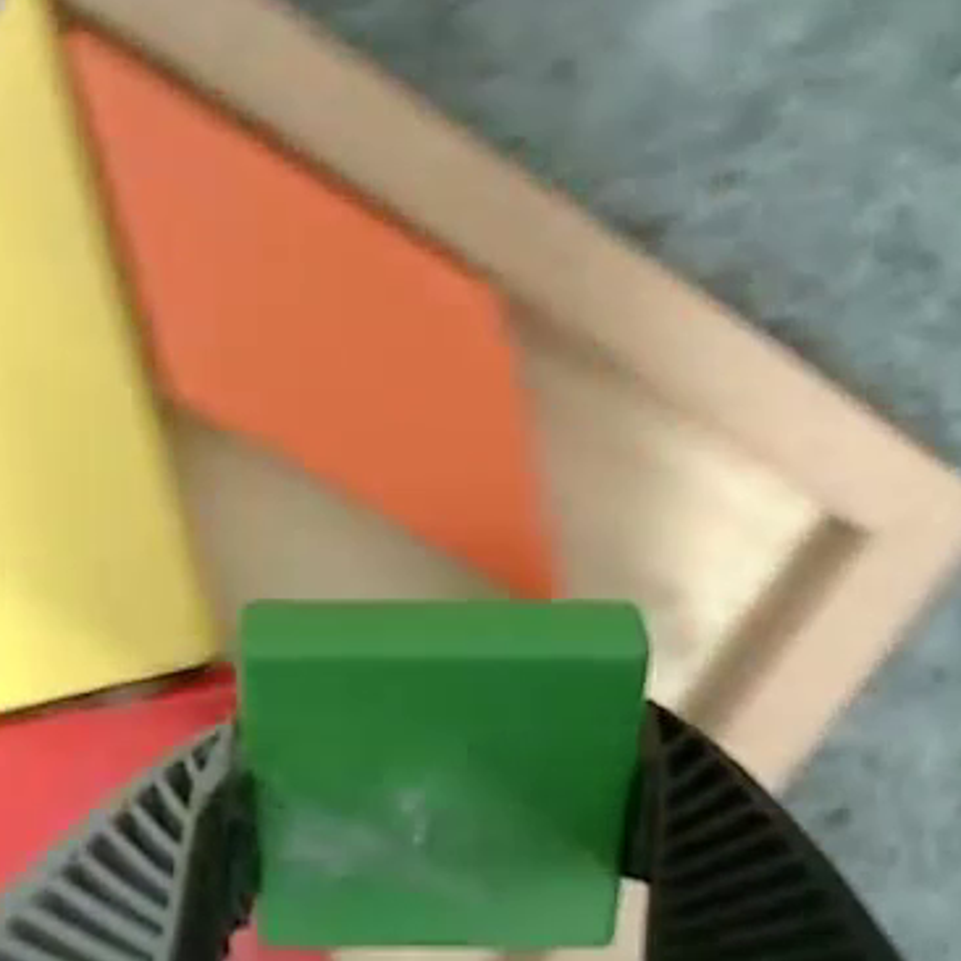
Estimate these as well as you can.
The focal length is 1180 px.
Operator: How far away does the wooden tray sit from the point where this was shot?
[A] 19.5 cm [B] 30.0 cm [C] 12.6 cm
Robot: C
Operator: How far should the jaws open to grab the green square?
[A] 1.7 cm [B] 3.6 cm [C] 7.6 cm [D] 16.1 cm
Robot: B
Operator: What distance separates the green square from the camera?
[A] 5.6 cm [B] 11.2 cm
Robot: B
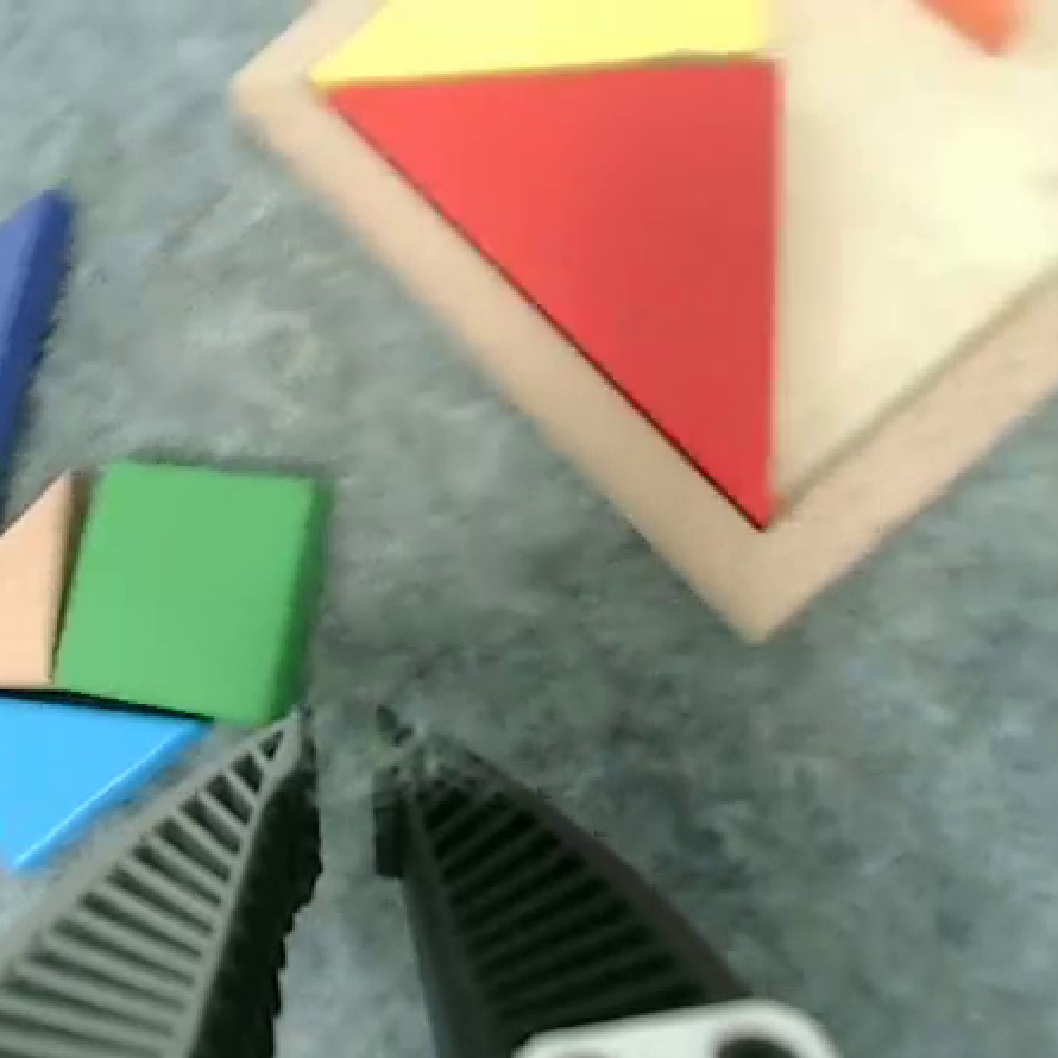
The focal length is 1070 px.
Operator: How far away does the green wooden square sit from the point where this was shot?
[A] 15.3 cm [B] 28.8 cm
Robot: A
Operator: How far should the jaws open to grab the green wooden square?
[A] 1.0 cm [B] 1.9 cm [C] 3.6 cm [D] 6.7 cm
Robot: C
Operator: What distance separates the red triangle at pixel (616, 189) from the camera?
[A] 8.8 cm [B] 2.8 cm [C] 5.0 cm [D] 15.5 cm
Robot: D
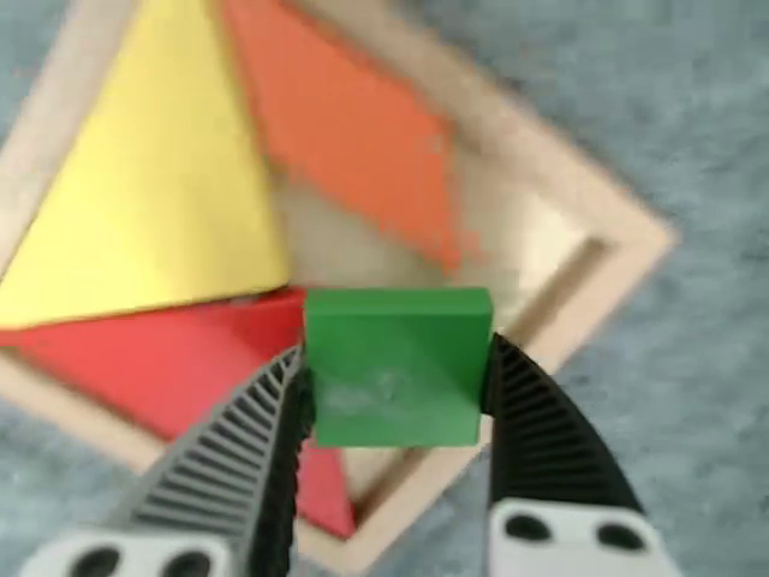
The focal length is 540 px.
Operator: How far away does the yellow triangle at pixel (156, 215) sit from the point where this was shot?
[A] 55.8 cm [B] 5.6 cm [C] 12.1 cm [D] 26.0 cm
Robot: C
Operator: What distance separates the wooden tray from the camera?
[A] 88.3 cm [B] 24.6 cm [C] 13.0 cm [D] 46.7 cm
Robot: C
